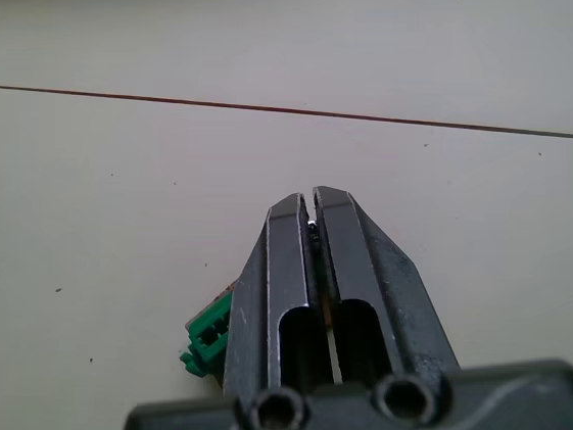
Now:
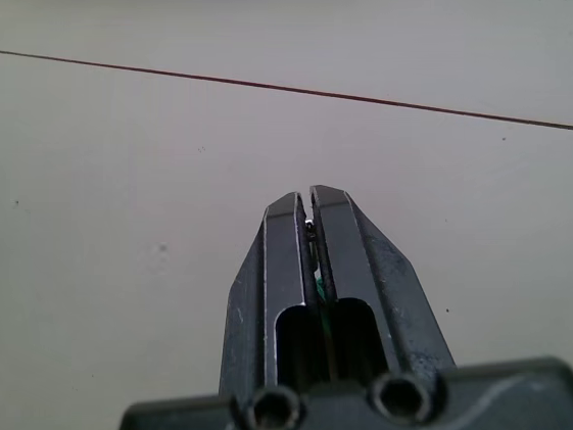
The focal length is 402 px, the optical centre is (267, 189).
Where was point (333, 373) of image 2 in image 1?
on the gripper
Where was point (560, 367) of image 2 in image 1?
on the gripper
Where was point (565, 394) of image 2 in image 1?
on the gripper
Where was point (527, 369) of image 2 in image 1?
on the gripper
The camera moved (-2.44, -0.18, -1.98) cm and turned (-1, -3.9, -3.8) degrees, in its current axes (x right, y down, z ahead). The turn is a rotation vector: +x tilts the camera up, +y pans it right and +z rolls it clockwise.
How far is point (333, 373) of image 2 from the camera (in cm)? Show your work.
Same point in image 1: it moves with the camera, so can't triangulate
Depth by eye ~ 6.2 cm
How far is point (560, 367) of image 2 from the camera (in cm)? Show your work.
Same point in image 1: it moves with the camera, so can't triangulate
Depth by eye ~ 4.8 cm
